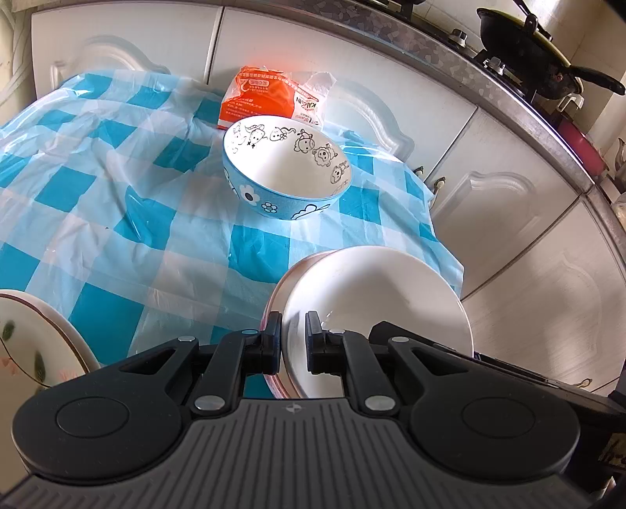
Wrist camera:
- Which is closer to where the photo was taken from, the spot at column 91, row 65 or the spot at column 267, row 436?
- The spot at column 267, row 436.
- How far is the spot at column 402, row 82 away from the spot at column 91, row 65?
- Approximately 47.6 centimeters.
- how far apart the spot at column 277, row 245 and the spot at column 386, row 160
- Approximately 25.1 centimeters.
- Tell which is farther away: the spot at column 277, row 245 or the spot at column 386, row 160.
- The spot at column 386, row 160.
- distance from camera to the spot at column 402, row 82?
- Approximately 33.1 centimeters.
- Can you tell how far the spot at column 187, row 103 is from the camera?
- Approximately 33.5 centimeters.
